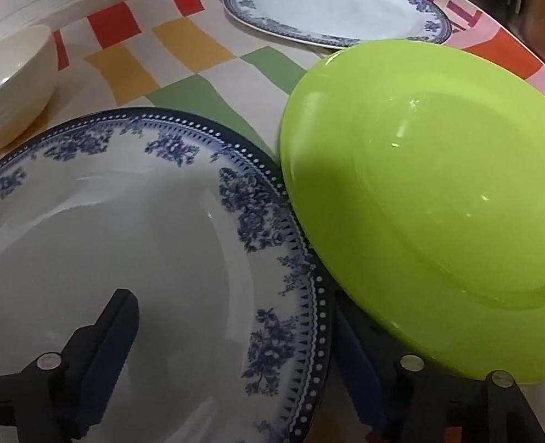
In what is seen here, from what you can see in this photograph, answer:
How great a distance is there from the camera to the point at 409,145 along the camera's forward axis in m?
0.166

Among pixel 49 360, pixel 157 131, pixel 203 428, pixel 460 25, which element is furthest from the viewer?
pixel 460 25

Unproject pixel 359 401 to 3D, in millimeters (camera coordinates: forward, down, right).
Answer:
(83, 50, 26)

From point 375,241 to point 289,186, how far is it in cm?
4.0

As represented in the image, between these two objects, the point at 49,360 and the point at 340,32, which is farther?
the point at 340,32

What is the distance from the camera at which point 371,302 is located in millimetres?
107

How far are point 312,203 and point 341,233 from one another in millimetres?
16

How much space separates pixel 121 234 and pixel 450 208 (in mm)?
152

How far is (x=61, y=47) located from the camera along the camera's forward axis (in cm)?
23.5

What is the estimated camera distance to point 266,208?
13.2cm

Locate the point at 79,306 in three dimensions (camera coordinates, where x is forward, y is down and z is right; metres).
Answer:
(0.120, 0.037, -0.078)

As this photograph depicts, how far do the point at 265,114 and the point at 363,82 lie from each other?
60 millimetres

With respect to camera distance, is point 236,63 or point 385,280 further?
point 236,63

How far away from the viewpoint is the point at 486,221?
141 mm

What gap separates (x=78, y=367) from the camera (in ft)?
0.223

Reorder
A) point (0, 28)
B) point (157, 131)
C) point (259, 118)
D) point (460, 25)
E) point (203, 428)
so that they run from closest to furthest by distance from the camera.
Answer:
point (203, 428) → point (157, 131) → point (259, 118) → point (0, 28) → point (460, 25)

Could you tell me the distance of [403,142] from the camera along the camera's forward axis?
16.7 centimetres

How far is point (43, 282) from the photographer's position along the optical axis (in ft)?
0.411

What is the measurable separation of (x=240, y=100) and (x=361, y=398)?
168 mm

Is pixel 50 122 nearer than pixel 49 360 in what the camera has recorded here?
No

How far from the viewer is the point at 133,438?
3.69 inches

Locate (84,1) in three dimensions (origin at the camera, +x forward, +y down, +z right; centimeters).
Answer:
(24.4, -21.8, -18.0)

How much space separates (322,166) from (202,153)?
0.054m
